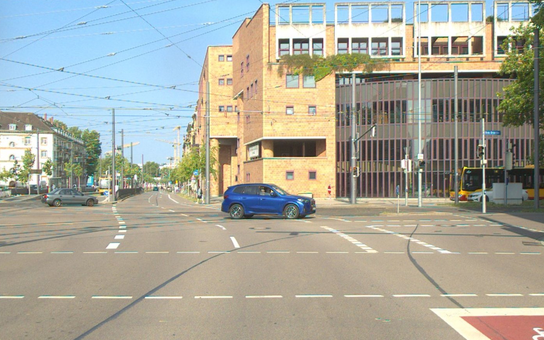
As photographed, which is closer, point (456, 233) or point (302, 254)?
point (302, 254)

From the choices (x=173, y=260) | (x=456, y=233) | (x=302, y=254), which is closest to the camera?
(x=173, y=260)

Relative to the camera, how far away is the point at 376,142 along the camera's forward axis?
213ft

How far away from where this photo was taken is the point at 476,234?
20076 mm

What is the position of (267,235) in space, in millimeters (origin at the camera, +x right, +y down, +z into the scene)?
(-150, 1934, 19479)

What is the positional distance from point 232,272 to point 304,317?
12.9 feet

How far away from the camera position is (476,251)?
1528cm

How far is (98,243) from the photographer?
1672 cm

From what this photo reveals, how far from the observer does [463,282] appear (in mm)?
10181

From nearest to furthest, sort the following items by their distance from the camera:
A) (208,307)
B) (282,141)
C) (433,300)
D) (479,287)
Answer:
(208,307) < (433,300) < (479,287) < (282,141)

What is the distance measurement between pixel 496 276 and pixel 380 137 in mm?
54734

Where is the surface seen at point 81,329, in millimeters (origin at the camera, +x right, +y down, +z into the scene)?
(-2029, 1615, 6714)

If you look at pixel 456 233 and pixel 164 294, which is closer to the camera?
pixel 164 294

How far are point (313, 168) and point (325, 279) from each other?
56.9m

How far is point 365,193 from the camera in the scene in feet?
215

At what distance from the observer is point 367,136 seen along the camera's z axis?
65574mm

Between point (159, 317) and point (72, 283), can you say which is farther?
point (72, 283)

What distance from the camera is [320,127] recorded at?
220 ft

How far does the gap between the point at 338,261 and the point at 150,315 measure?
20.3 feet

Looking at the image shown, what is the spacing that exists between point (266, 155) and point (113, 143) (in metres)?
17.2

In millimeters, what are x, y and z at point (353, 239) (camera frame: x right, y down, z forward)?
(2388, 1935, 18262)

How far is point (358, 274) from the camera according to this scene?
11.1 meters

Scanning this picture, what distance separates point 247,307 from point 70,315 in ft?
6.98
